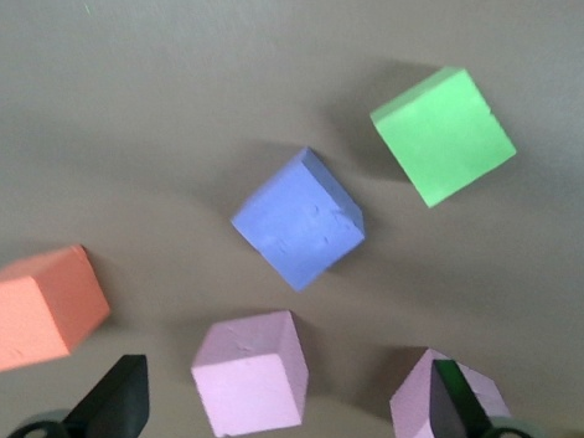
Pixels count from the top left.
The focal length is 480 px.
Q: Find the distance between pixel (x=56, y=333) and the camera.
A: 0.333 m
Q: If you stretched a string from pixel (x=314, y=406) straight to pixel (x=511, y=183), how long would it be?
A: 0.240 m
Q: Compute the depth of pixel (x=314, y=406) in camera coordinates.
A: 0.407 m
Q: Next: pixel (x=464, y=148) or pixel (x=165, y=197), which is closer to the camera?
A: Pixel (x=464, y=148)
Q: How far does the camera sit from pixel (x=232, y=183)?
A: 0.355 m
